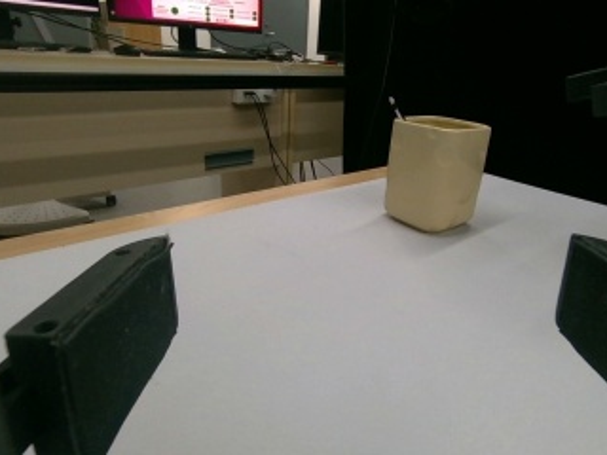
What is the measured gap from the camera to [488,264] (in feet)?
1.212

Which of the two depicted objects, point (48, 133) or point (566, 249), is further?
point (48, 133)

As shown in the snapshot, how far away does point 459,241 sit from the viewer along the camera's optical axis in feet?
1.359

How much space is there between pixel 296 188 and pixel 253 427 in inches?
15.79

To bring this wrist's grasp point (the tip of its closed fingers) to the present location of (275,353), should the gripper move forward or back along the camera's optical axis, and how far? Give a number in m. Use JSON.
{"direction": "forward", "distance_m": 0.140}

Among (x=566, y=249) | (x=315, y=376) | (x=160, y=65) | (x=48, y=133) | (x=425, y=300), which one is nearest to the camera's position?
(x=315, y=376)

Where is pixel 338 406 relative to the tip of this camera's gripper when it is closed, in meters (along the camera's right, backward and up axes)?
(0.004, -0.103, -0.087)

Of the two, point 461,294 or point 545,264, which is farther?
point 545,264

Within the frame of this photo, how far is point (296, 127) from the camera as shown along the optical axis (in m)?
1.700

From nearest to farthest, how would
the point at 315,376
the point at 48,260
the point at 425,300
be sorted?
the point at 315,376 < the point at 425,300 < the point at 48,260

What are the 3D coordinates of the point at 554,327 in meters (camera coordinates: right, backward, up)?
(0.179, -0.284, -0.071)

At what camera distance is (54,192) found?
1.299 meters

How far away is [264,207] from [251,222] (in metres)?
0.045

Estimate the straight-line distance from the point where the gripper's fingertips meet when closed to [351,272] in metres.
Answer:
0.240

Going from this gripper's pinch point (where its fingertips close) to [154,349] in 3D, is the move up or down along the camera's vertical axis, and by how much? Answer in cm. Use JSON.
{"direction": "down", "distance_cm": 1.8}

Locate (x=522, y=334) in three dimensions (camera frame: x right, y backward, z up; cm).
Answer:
(15.1, -27.5, -7.4)

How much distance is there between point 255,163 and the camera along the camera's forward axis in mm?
1688

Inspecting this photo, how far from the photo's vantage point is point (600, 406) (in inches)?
8.57

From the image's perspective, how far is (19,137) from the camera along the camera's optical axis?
118.5cm

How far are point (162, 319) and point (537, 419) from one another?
211 mm

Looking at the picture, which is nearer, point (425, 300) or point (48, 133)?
point (425, 300)

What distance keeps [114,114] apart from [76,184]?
0.831 feet

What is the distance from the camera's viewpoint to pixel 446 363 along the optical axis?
24.8 cm

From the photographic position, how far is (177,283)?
1.066 feet

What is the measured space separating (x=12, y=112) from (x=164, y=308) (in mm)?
1352

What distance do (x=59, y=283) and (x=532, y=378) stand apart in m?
0.333

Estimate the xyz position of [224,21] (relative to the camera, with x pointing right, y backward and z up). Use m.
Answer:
(-0.324, -1.717, 0.854)
